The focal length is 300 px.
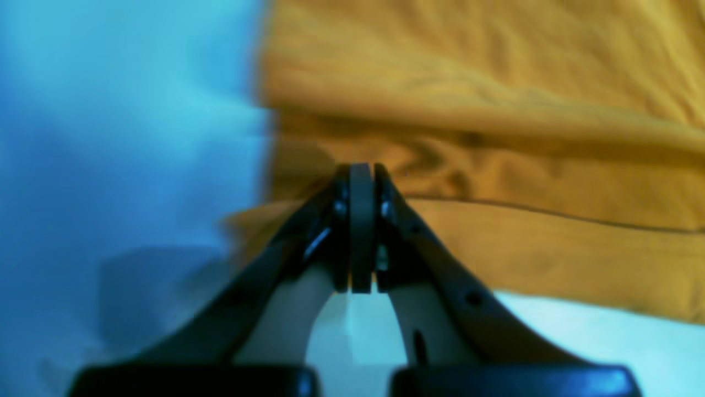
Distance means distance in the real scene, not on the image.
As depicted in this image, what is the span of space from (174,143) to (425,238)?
10.9cm

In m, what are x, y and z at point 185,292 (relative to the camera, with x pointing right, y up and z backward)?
(-0.070, -0.037, -0.121)

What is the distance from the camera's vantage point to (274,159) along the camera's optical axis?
131 millimetres

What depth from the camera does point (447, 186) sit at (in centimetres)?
14.1

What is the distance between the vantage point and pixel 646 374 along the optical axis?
0.14 m

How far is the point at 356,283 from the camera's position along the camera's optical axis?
0.10 metres

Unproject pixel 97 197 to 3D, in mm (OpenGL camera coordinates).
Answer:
(-104, 2, -118)

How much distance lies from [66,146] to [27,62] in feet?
0.12

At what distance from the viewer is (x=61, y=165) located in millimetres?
117

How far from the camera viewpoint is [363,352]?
0.425 ft

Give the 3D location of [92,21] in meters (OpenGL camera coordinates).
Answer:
(-0.110, 0.075, -0.122)

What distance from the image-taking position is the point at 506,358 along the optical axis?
5.0 centimetres

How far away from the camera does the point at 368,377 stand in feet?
0.42

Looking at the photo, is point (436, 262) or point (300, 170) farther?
point (300, 170)

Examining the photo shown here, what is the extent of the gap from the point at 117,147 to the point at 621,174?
0.23 meters

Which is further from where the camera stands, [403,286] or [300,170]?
[300,170]

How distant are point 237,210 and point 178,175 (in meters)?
0.03

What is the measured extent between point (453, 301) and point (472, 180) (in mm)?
93

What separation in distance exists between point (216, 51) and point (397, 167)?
9.5 centimetres

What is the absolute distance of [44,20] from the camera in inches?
4.67
